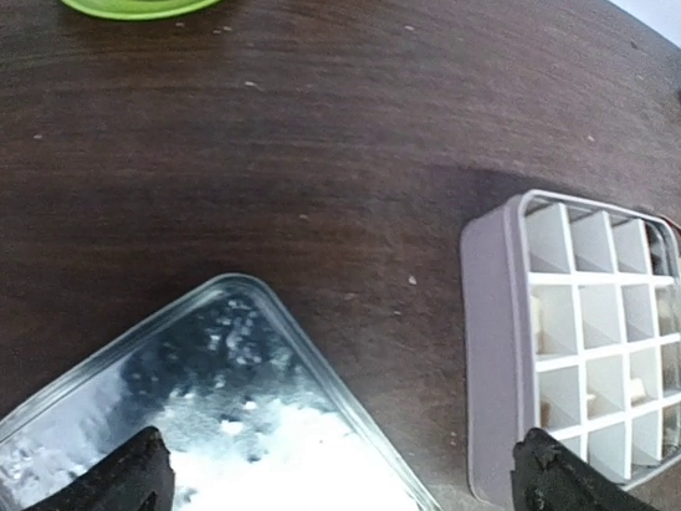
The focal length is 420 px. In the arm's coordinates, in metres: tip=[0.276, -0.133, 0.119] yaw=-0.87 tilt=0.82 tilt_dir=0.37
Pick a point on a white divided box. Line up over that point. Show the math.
White divided box: pixel (610, 347)
Where the gripper would land: (271, 418)
Gap right in the picture: about 0.191 m
Gap up in the picture: about 0.028 m
Picture right, in the arm's axes = (cos(yaw), sin(yaw)) = (cos(-0.87), sin(-0.87)) = (0.645, -0.764)
Picture up, in the arm's axes = (-sin(yaw), cos(yaw)) = (0.764, 0.645)
Move = gap right * picture right + gap up * picture up = 0.191 * (0.645, -0.764) + 0.028 * (0.764, 0.645) = (0.145, -0.128) m
Goal = tip + move = (0.276, -0.133) + (0.145, -0.128) = (0.421, -0.261) m
Distance to move = sqrt(0.145^2 + (-0.128)^2) = 0.193 m
Lined up before the move (within 0.02 m)? 0.193 >= 0.02, so no
